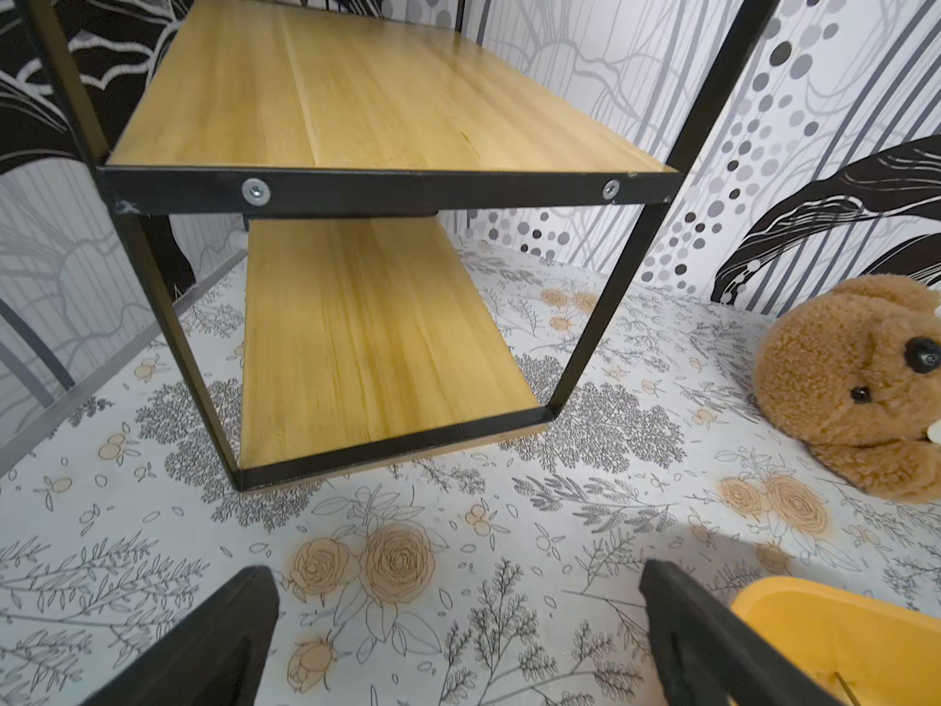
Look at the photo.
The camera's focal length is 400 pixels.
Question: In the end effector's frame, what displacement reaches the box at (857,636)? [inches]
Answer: 7.2 inches to the right / 3.9 inches down / 1.7 inches forward

